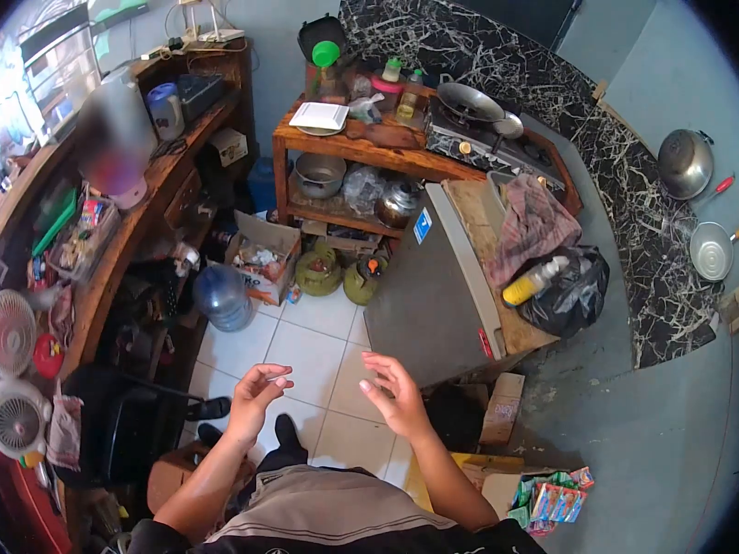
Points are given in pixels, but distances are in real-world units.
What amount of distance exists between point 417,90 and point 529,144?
2.093 feet

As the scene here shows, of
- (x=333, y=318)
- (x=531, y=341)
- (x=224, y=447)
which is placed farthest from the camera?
(x=333, y=318)

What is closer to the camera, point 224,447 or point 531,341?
point 224,447

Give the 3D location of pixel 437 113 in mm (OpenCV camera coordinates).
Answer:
(296, -690, 1033)

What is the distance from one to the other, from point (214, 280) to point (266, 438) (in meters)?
0.863

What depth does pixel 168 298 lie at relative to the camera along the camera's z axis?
0.979 metres

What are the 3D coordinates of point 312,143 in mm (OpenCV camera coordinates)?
(-210, -509, 977)

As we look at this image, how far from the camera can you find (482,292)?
62.9 cm

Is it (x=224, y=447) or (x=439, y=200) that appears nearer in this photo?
(x=224, y=447)

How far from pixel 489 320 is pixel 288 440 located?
3.891 feet

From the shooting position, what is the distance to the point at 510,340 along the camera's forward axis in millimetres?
587

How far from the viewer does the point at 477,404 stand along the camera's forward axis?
1.306 m

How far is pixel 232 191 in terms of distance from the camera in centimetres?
147.7

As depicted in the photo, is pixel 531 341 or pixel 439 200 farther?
pixel 439 200

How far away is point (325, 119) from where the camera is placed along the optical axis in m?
0.920

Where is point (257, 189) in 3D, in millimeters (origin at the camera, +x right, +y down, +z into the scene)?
(-729, -586, 1709)

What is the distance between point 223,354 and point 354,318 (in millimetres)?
794

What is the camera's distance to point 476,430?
4.490ft

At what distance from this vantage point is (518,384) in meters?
1.242

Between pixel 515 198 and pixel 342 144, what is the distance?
0.640 m

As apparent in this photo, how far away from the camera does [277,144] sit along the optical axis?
3.254 feet

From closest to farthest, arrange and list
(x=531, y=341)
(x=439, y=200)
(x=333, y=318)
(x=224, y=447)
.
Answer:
1. (x=224, y=447)
2. (x=531, y=341)
3. (x=439, y=200)
4. (x=333, y=318)

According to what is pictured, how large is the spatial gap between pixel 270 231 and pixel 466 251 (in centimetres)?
123.5
